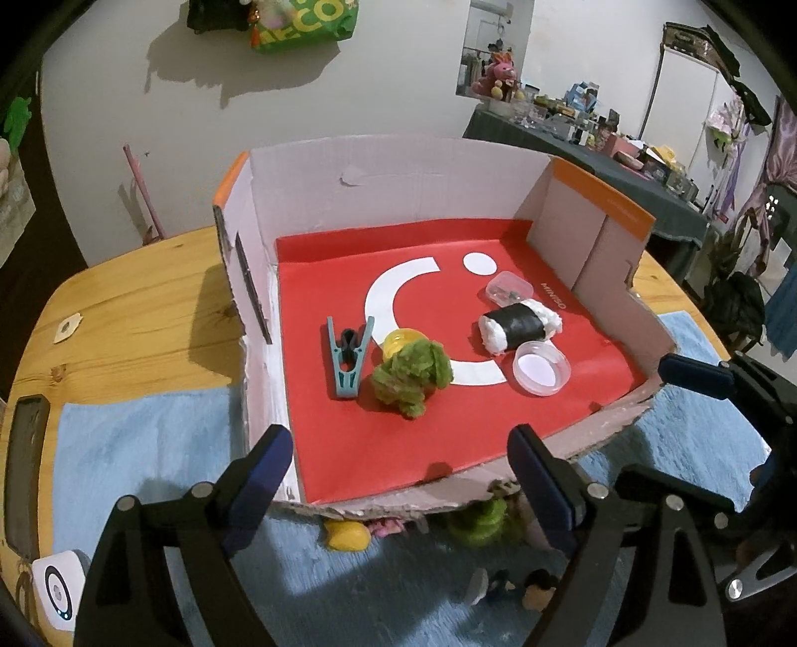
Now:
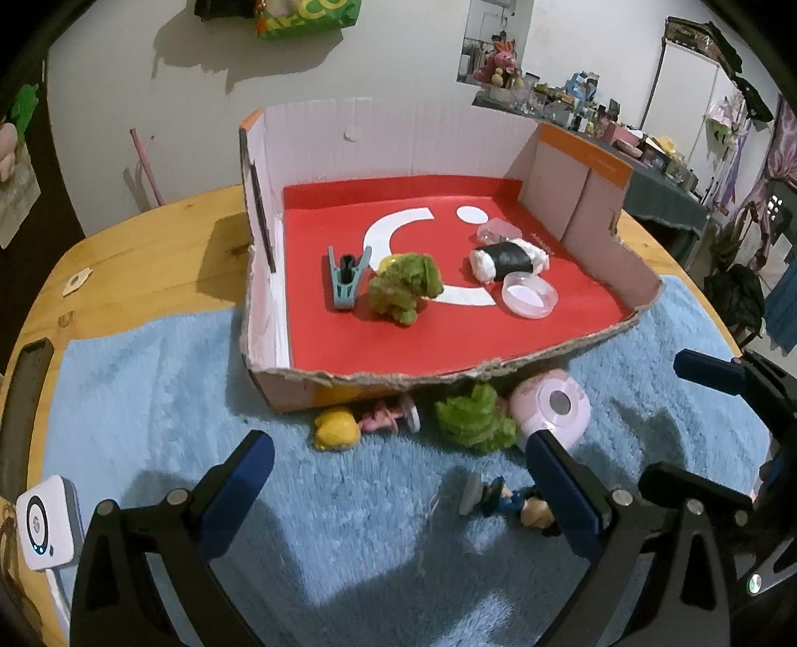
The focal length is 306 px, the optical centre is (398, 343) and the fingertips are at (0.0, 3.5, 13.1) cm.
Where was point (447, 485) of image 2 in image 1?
[454, 578]
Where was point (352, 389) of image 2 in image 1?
[362, 518]
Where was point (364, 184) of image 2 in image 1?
[365, 234]
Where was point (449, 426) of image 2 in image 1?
[458, 532]
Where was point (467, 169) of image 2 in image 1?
[475, 212]
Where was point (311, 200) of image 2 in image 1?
[307, 252]
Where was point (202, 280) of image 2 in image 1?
[195, 348]
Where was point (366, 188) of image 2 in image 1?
[367, 238]
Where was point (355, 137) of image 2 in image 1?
[354, 181]
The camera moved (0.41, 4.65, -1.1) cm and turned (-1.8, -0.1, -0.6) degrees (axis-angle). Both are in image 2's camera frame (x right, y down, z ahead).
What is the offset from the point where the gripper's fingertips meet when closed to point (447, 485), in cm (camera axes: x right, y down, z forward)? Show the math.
Match in image 1: (454, 578)
Lens distortion: too large to triangulate
Estimated depth: about 13.2 cm
Right of the camera: about 2.3 cm
Down from the camera: about 6.7 cm
From the fingertips = (right, down, depth) - fingertips = (2.3, 6.7, 13.2) - (0.0, 3.5, 13.1) = (2.3, 3.2, 0.1) cm
Between the fingers? no
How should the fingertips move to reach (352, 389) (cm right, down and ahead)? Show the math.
Match in image 1: (362, 518)
Lens distortion: too large to triangulate
Estimated depth: about 12.6 cm
Right of the camera = (x - centre x) * depth / focal length = (352 - 398) * 12.6 / 306 = -1.9 cm
Down from the camera = (y - centre y) * depth / focal length = (389 - 343) * 12.6 / 306 = 1.9 cm
From the fingertips = (right, down, depth) - fingertips = (-1.9, 1.9, 12.6) - (0.0, 3.5, 13.1) = (-1.9, -1.6, -0.5) cm
Between the fingers? maybe
